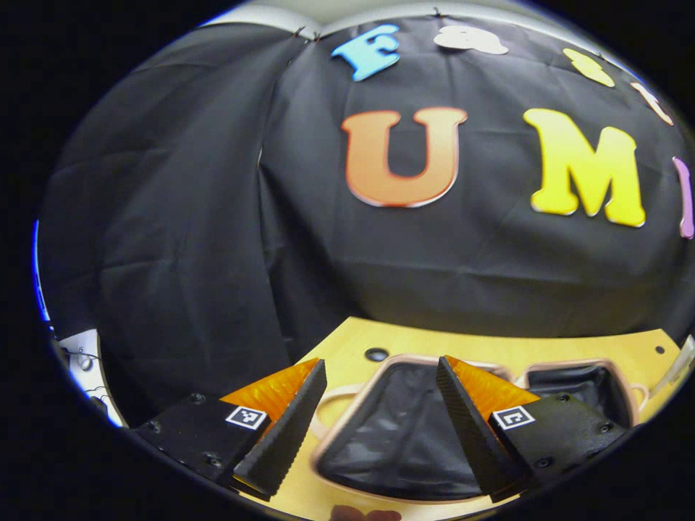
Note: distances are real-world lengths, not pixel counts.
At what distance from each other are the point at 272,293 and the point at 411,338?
15.64 inches

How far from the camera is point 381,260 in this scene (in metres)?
0.546

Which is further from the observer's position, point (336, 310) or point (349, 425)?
point (336, 310)

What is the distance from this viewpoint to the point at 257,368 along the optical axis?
583 millimetres

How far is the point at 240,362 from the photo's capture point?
0.550 m

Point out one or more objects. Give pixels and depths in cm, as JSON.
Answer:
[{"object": "handle", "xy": [331, 405], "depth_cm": 26.4}]

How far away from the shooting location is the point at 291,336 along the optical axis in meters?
0.664

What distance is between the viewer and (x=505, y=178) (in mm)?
364

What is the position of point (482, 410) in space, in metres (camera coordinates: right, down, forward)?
(0.052, 0.072, 0.063)

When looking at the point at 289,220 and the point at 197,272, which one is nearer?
the point at 197,272

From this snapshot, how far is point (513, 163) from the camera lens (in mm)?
345

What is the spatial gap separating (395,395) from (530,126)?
2.082 ft

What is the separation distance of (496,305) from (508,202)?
266 mm

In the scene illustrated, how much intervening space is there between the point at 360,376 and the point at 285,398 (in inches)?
11.69

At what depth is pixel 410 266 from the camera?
1.697 ft

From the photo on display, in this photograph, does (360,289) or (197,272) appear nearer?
(197,272)

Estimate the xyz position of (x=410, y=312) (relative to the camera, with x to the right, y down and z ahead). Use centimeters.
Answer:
(15.7, 15.0, 55.0)

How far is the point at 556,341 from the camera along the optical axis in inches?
13.56
